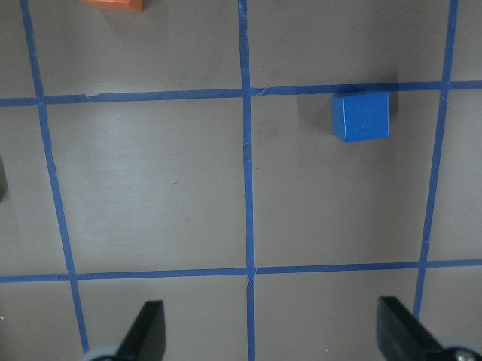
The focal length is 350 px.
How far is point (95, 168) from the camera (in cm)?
43.9
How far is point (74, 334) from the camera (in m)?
0.507
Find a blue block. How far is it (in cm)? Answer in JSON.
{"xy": [360, 113], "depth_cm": 37.4}
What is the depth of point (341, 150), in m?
0.436
